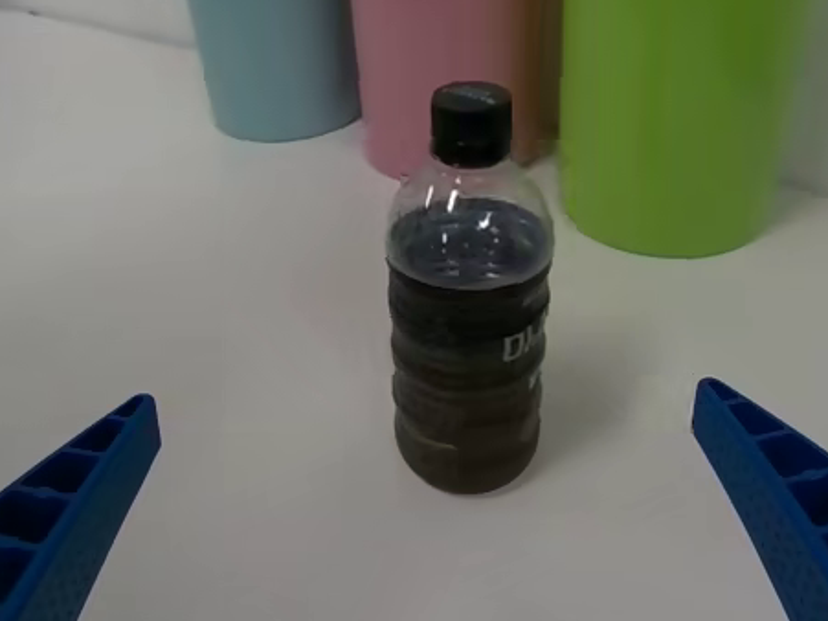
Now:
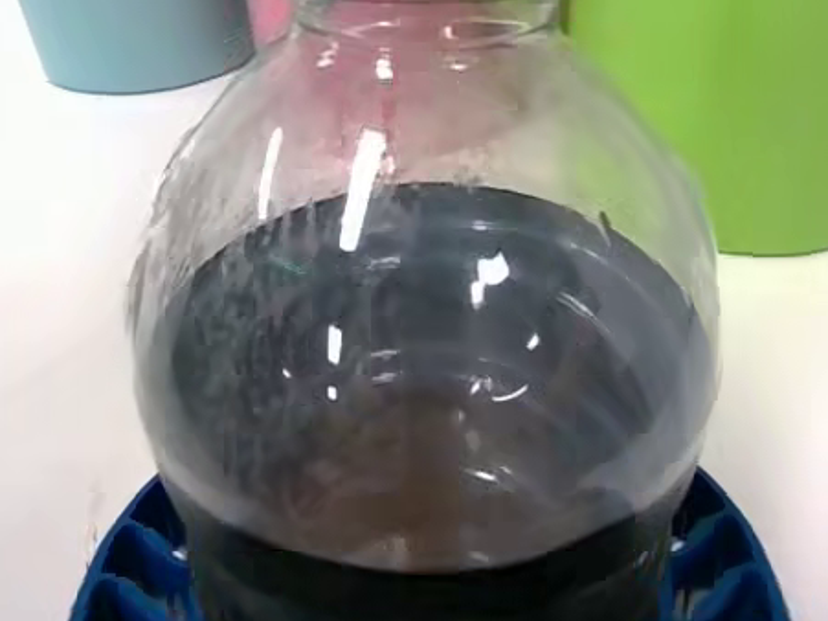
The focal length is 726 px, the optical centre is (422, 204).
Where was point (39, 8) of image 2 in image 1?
[217, 83]
